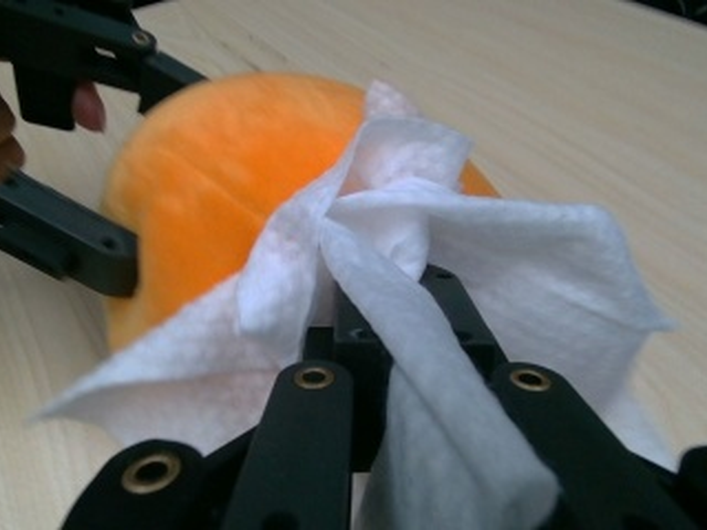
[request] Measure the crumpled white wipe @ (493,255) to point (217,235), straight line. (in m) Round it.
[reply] 0.07 m
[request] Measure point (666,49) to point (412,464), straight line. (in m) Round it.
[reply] 0.45 m
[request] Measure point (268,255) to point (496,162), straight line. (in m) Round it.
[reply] 0.23 m
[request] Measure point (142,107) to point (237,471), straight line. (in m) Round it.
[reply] 0.15 m
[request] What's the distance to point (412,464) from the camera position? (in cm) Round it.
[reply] 6 cm
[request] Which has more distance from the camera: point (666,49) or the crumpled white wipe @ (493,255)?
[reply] point (666,49)
